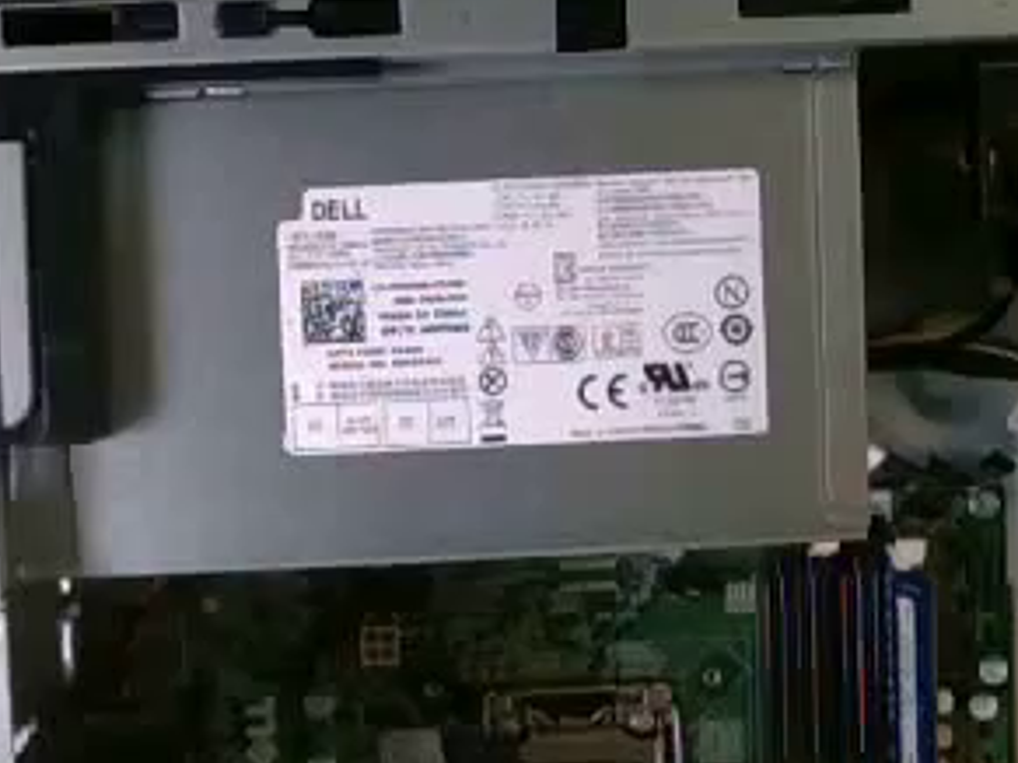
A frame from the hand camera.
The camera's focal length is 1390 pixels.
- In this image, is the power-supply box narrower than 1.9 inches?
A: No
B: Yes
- A
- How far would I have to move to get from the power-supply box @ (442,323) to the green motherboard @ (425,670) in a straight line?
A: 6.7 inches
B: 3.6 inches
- A
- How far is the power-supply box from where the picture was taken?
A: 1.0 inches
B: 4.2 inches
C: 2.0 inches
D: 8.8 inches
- D
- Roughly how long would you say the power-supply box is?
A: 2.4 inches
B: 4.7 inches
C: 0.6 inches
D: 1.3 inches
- B
